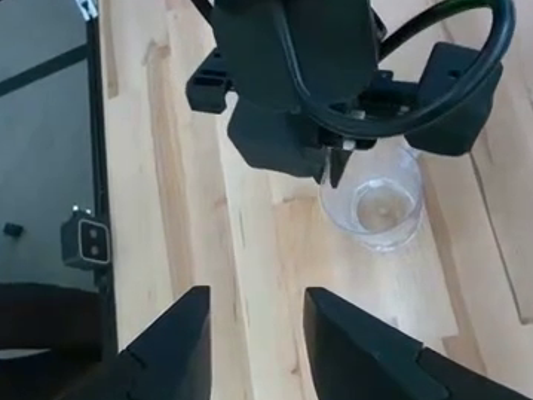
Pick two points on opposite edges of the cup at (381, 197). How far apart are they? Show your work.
True size ≈ 8.5 cm
Edges: (329, 217), (423, 182)
Apparent size = √((423 - 329)² + (217 - 182)²) = 100 px
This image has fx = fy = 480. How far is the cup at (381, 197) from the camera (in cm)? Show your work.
Distance from the camera = focal length · true size / apparent size = 480 · 8.5 / 100 = 40.8 cm
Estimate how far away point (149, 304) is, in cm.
49.7
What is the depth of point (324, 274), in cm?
43.3
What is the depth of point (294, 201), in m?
0.459
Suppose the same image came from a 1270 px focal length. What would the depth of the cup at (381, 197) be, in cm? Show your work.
Distance from the camera = focal length · true size / apparent size = 1270 · 8.5 / 100 = 108.0 cm
